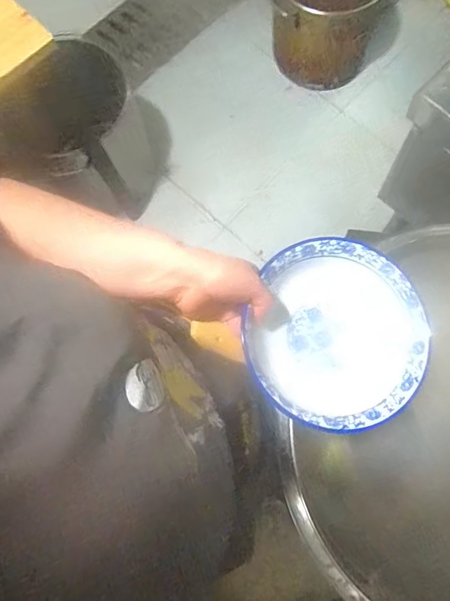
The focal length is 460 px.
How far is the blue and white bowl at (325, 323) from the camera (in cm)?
51.8
